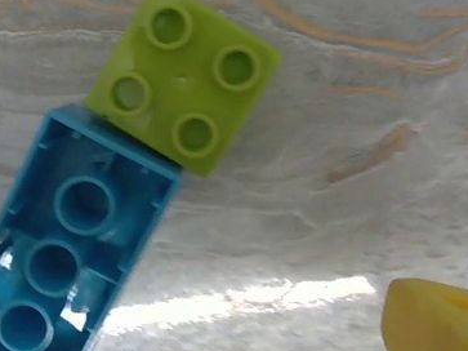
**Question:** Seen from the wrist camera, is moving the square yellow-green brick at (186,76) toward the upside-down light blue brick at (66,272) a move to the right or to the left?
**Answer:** left

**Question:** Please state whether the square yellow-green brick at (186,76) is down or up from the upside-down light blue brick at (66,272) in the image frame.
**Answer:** up

